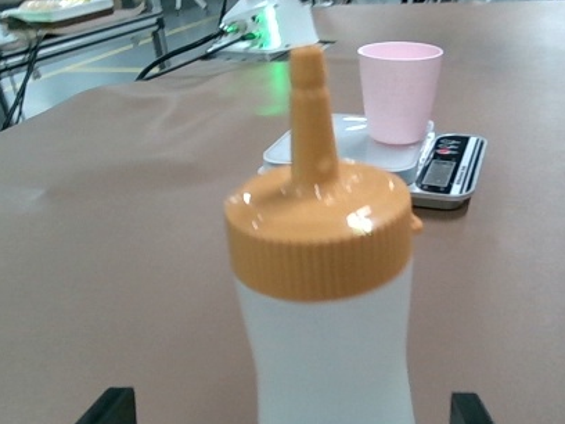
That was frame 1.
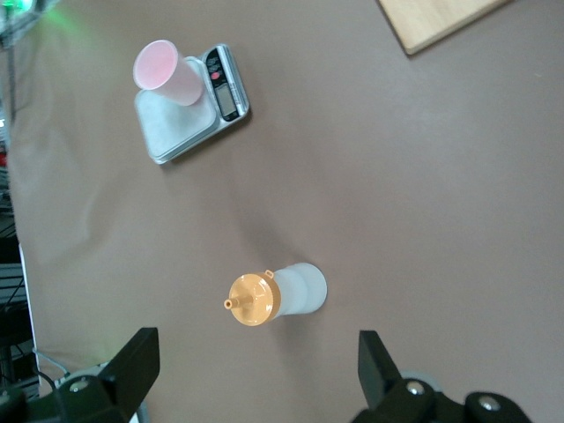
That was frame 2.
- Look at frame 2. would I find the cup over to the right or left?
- left
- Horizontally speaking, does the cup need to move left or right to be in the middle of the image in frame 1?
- left
